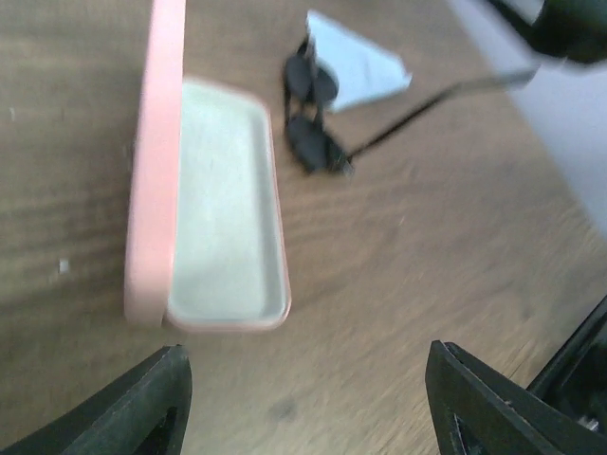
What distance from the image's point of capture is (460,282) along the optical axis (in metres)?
0.326

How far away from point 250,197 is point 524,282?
0.302 m

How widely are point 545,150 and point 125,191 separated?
24.79 inches

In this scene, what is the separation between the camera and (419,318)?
0.280m

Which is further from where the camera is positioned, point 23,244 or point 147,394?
point 23,244

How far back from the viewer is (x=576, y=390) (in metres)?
0.325

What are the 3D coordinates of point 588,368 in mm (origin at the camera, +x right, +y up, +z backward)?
(267, -130, -348)

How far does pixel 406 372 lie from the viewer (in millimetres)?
251

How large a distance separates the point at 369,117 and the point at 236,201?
188mm

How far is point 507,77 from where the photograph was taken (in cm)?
64.7

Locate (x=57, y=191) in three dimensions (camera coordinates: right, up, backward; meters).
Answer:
(-0.127, 0.020, -0.187)

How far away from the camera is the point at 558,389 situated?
0.319 m

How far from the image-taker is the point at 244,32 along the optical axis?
0.322m

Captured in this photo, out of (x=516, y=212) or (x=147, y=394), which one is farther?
(x=516, y=212)

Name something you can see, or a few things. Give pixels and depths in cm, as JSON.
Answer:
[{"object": "light blue cloth", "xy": [365, 66], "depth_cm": 40.2}]

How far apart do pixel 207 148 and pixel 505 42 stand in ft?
2.049

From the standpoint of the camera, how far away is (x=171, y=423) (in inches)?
3.45

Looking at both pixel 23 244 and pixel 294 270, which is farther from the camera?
pixel 294 270
